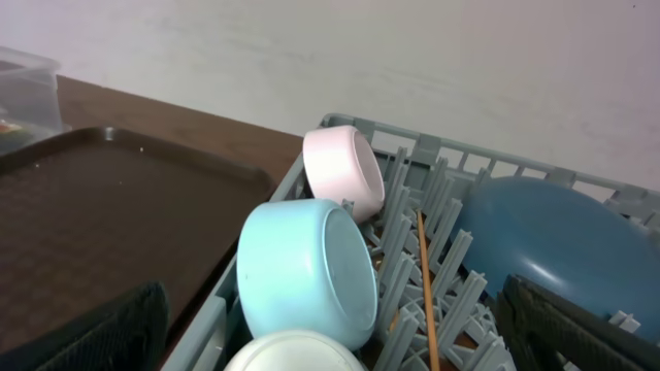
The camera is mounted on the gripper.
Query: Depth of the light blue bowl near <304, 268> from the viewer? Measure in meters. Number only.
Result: 0.183
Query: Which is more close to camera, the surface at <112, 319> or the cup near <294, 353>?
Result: surface at <112, 319>
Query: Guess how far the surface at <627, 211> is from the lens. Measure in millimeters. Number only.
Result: 464
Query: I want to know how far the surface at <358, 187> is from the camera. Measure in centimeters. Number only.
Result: 32.1
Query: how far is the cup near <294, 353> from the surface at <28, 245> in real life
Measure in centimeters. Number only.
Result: 30.3
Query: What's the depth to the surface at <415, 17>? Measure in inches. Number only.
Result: 20.1
